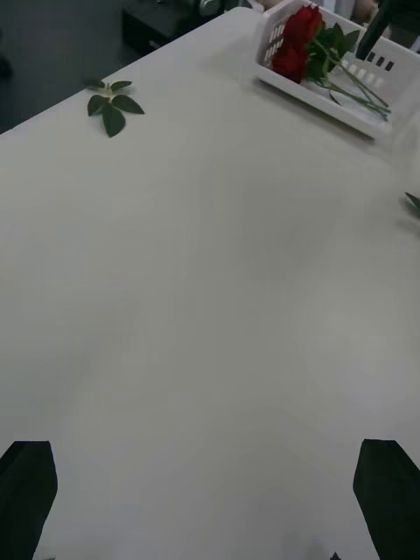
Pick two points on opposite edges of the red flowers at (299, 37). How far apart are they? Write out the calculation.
Physical size: about 16.1 cm
Endpoints: (285, 76), (311, 6)
Apparent size = sqrt((311 - 285)^2 + (76 - 6)^2) = 75 px
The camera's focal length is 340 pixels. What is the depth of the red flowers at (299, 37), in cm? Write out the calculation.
Distance = focal length * physical size / apparent size = 340 * 16.1 / 75 = 73.0 cm
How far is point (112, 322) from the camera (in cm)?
38.1
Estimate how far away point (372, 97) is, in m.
0.864
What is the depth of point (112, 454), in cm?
31.2
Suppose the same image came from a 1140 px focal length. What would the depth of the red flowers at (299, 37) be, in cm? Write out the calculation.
Distance = focal length * physical size / apparent size = 1140 * 16.1 / 75 = 244.7 cm
